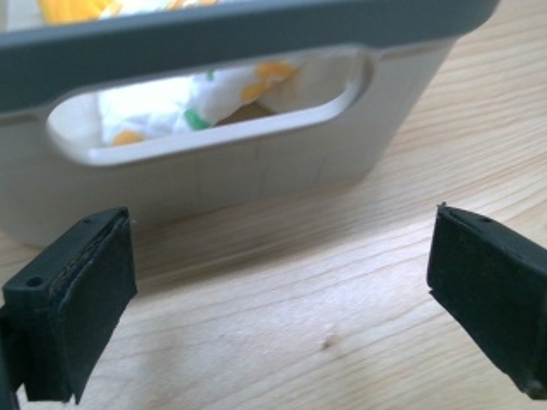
Is the surface at (x=488, y=212) farther from the camera than the surface at (x=431, y=366), or is it the other way around?
surface at (x=488, y=212)
From this vantage point, how far off is the packets @ (x=211, y=93), in millimetres? Just the number.
139
does the camera sit more than 70 millimetres from the surface at (x=141, y=289)
Yes or no?
yes
How far from the camera would you say the surface at (x=419, y=342) is, in millimetres? Just the number.
135
Is the surface at (x=21, y=84) in front of the surface at (x=212, y=195), as seen from the camera? Yes or no?
yes
Find the depth of the surface at (x=110, y=385). Give it in millimetres. Just the number.
115
Estimate, in the real 3D scene, the distance from the surface at (x=141, y=289) to the packets @ (x=211, y=93). Give it in millimetres. Just the number.
78
